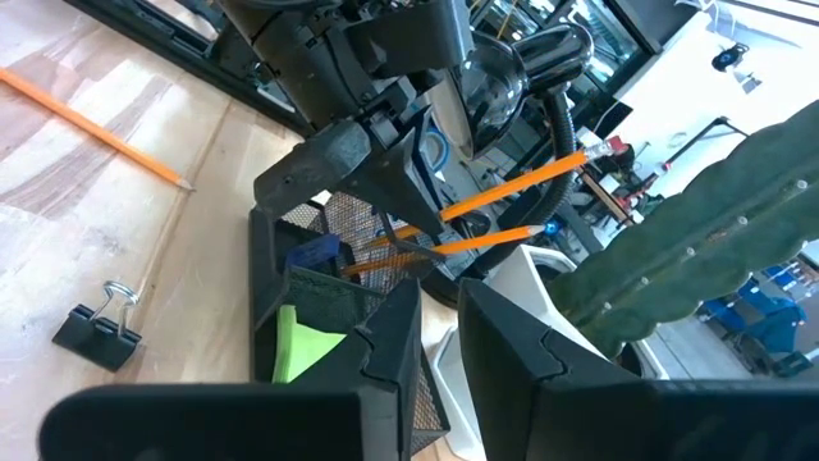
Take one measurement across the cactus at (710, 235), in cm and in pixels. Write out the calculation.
Real size ≈ 6.4 cm
Endpoints: (680, 194), (744, 281)
Apparent size = √((744 - 680)² + (281 - 194)²) = 108 px
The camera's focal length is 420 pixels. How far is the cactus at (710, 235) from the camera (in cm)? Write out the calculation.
Distance from the camera = focal length × real size / apparent size = 420 × 6.4 / 108 = 24.9 cm
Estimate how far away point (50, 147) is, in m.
0.275
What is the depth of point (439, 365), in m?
0.338
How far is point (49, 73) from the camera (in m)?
0.322
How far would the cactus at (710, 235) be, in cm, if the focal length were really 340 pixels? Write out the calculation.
Distance from the camera = focal length × real size / apparent size = 340 × 6.4 / 108 = 20.1 cm
